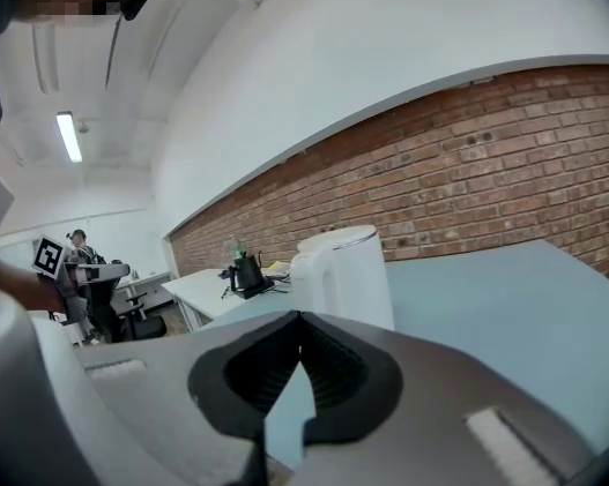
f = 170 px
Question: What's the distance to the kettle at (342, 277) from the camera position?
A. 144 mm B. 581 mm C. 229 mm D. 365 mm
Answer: C

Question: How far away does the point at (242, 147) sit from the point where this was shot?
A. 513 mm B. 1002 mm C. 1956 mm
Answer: B

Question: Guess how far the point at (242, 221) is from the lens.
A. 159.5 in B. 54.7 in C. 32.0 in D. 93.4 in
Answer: B

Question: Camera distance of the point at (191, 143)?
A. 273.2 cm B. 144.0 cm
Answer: B

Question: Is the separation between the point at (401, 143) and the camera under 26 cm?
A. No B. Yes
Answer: A

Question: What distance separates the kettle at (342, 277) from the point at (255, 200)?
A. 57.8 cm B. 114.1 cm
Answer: B

